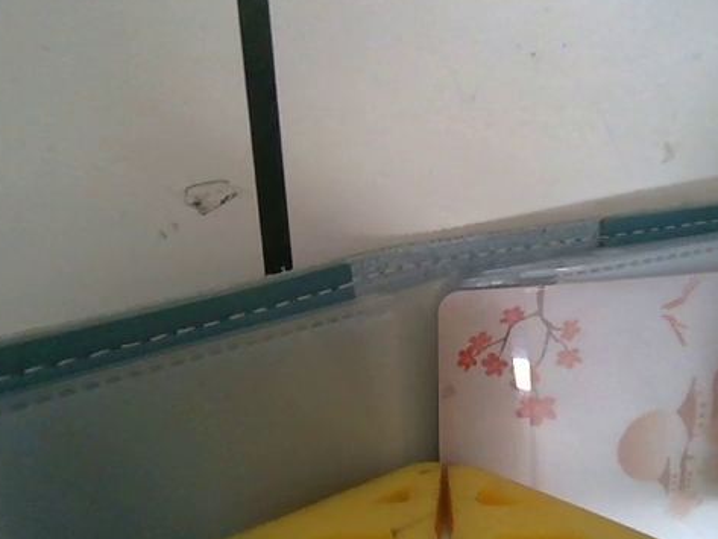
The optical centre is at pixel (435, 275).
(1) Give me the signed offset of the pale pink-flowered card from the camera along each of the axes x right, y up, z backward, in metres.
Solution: (0.028, -0.019, -0.098)
